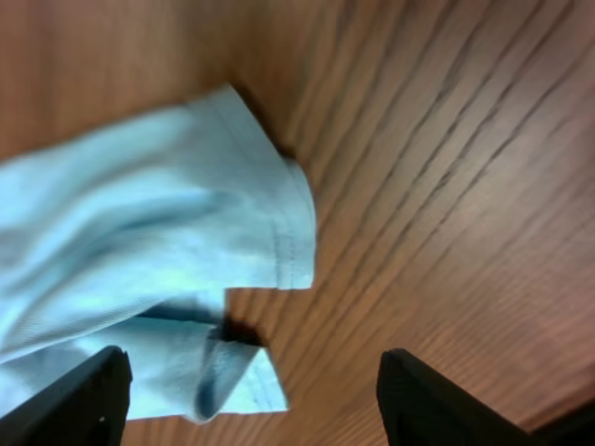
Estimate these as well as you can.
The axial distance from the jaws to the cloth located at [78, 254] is 8.3 cm.
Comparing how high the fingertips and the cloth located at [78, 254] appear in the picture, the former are lower.
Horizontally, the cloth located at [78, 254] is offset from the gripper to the left.
